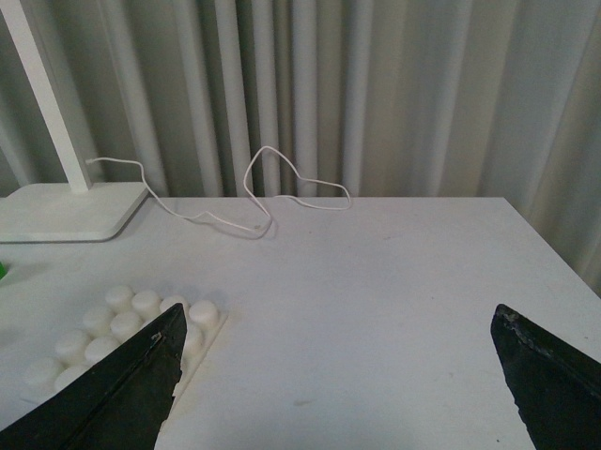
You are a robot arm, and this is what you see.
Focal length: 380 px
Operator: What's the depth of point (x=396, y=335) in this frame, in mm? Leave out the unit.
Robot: 355
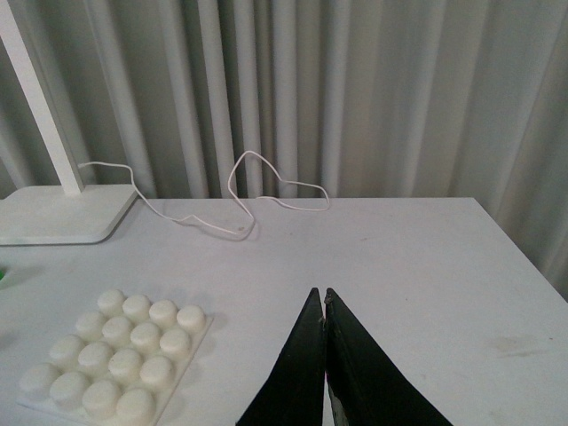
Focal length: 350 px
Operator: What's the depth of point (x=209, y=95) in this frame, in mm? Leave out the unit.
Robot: 542
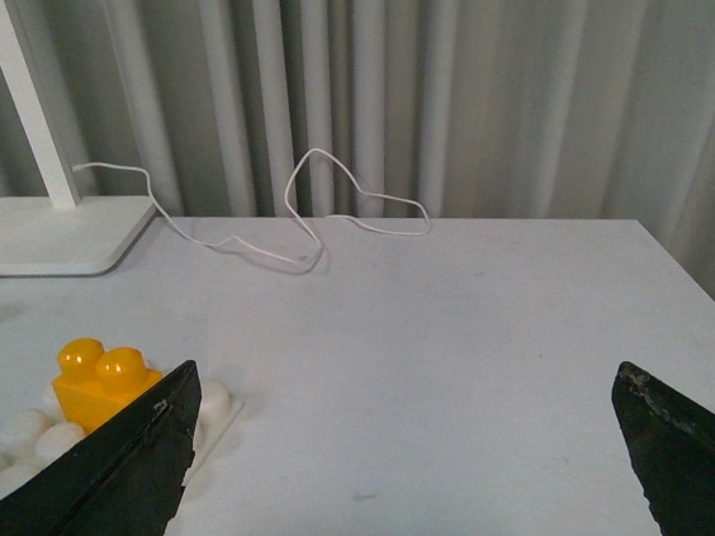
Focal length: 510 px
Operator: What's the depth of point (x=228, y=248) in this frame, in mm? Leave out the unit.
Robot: 543
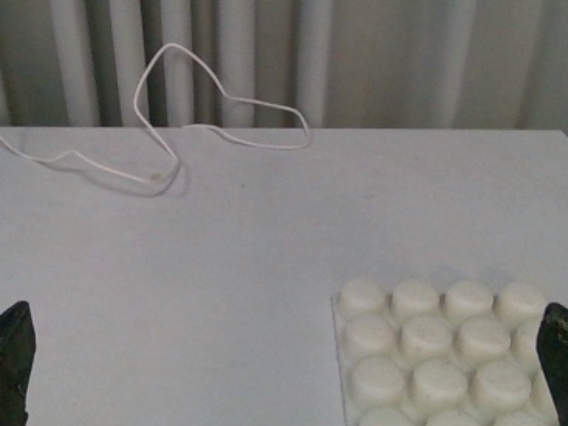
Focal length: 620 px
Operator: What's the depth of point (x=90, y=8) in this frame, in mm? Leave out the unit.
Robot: 570
